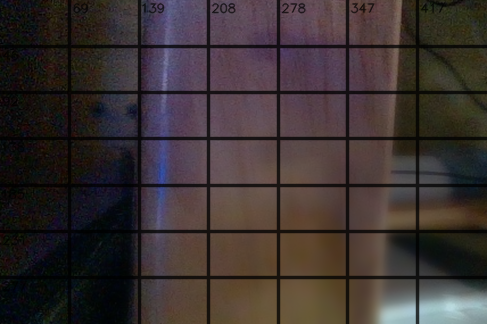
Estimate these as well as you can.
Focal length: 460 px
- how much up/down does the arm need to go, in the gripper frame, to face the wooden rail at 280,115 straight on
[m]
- Approximately 0.032 m up.
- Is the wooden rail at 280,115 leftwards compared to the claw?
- Yep
